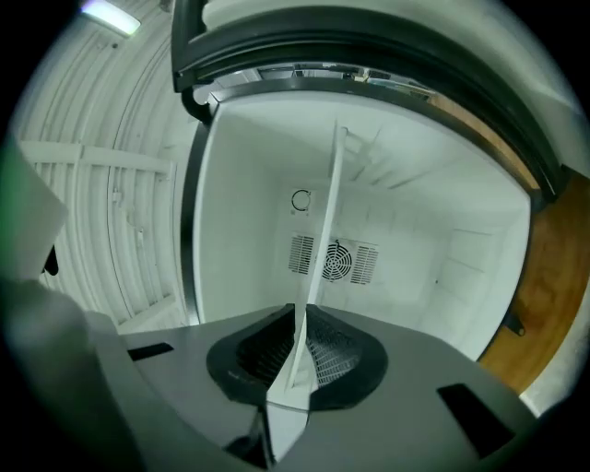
Q: Tell me the distance from the viewpoint to the fan grille at (334, 261).
A: The depth is 29.8 cm.
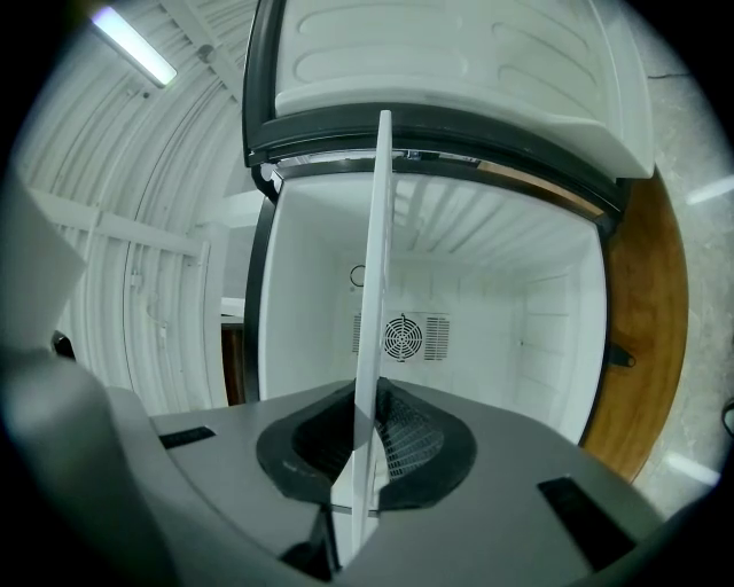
Q: Tell me the distance from the viewpoint to the shelf at (373, 286).
A: The depth is 9.3 cm.
